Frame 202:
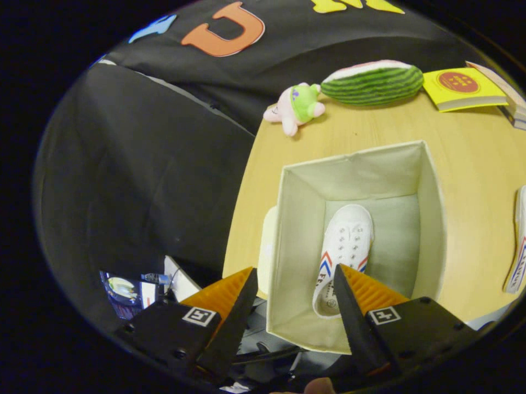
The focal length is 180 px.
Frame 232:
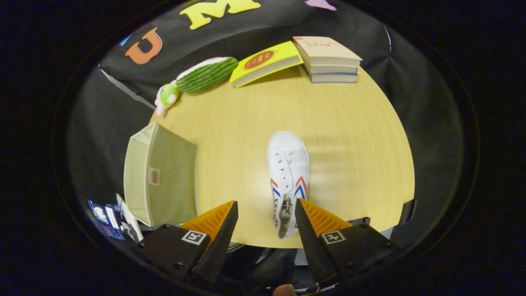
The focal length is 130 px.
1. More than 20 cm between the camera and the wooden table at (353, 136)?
Yep.
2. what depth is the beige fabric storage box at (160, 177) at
22.4 cm.
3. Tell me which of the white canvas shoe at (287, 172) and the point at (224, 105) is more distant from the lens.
The point at (224, 105).
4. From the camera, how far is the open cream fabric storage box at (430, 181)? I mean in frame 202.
12.1 cm.
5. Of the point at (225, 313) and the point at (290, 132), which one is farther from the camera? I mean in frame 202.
The point at (290, 132).
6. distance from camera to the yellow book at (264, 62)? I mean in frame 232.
34.2 cm.
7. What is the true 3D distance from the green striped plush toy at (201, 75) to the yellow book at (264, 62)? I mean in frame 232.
24.4 cm.
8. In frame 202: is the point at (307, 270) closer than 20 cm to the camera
Nope.
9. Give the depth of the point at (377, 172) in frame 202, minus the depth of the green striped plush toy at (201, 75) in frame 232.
-18.5 cm.
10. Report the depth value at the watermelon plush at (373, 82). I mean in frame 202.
25.9 cm.
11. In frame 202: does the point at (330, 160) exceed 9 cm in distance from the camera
Yep.
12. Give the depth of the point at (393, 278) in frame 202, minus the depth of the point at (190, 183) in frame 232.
-12.7 cm.
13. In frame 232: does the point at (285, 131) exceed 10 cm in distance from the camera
Yep.
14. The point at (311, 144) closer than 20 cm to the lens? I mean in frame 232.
Nope.
